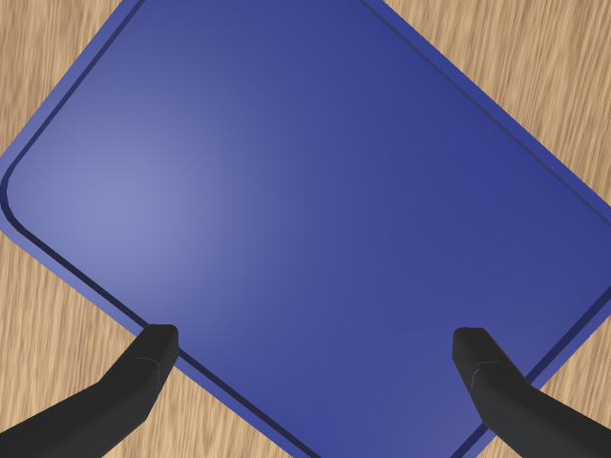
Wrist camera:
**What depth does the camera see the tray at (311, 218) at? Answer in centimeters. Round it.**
Roughly 35 cm from the viewpoint.

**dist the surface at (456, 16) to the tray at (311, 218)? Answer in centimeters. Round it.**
Straight line: 13 cm.

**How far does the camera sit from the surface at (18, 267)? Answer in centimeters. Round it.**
Roughly 36 cm.

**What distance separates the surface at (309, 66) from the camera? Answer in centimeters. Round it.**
Looks like 34 cm.

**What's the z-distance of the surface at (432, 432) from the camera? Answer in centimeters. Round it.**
It's roughly 38 cm from the lens.

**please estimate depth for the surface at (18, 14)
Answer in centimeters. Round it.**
Estimated at 34 cm.

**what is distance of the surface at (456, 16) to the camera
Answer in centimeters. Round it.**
Roughly 34 cm from the viewpoint.

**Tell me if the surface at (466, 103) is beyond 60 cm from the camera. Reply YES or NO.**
NO

